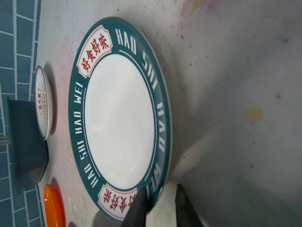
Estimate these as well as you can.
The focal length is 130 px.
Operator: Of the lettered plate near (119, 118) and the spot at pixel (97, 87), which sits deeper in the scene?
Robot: That would be the spot at pixel (97, 87).
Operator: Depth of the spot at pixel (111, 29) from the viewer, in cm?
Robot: Maybe 11.7 centimetres.
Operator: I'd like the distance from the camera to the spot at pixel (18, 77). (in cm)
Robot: 52.7 centimetres from the camera.
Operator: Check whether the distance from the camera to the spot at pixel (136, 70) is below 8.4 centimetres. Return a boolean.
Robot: False
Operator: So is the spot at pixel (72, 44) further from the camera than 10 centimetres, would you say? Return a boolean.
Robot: True
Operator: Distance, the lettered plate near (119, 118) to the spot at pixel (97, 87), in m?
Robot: Estimated: 0.056 metres.
